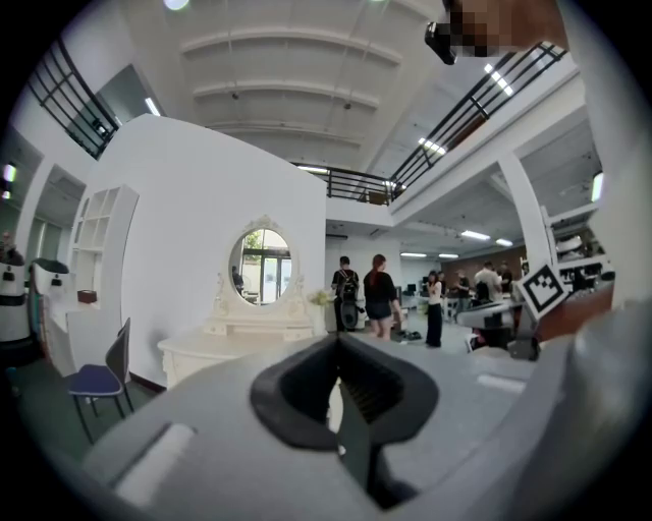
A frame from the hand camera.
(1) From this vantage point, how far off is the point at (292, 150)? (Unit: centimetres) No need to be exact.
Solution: 479 centimetres
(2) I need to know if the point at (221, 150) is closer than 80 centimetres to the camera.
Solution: nope
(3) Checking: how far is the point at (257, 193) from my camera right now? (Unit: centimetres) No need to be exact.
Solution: 125 centimetres
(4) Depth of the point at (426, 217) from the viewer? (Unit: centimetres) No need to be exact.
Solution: 353 centimetres
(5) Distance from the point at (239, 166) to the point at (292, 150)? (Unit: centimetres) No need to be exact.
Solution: 467 centimetres
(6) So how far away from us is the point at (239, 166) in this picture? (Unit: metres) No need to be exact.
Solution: 1.25 metres
